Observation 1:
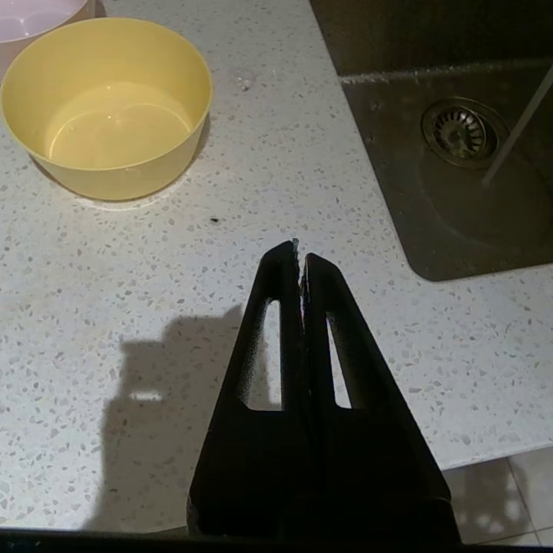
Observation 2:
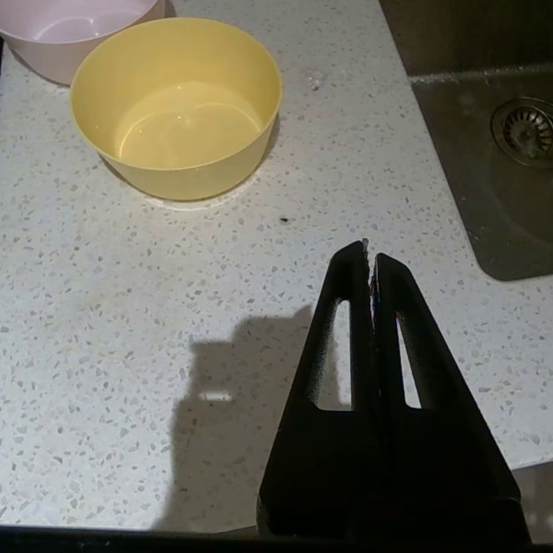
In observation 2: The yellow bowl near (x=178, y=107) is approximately 0.12 m in width.
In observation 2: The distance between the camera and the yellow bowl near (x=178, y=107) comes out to 0.34 m.
